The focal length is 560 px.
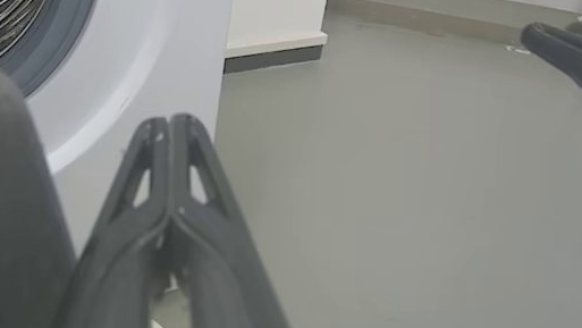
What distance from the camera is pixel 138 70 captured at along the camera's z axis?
527 mm

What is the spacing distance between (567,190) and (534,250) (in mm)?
216

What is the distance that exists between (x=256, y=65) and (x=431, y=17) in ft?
2.257

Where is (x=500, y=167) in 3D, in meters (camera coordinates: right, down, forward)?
(0.397, 0.002, 1.178)

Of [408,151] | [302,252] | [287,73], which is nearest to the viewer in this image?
[302,252]

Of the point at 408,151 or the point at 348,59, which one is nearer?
the point at 408,151

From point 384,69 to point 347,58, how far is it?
9.7 cm

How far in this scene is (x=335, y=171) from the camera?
107.0cm

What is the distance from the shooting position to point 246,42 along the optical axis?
1320 millimetres

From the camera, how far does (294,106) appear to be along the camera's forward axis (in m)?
1.244

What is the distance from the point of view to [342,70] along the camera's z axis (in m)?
1.426

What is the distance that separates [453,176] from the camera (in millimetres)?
1123

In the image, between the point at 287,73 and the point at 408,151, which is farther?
the point at 287,73

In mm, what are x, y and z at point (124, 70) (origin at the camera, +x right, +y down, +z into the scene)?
(-164, -91, 526)

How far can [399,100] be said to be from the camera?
133.7 centimetres

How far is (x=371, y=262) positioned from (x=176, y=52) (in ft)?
1.640

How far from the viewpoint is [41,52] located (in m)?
0.473

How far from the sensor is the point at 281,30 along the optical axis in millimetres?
1364

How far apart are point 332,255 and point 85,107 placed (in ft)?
1.606

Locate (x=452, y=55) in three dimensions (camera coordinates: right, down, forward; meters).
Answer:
(0.429, -0.300, 1.597)

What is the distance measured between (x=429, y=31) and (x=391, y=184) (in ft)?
2.715

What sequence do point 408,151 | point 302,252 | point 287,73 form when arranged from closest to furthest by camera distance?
1. point 302,252
2. point 408,151
3. point 287,73
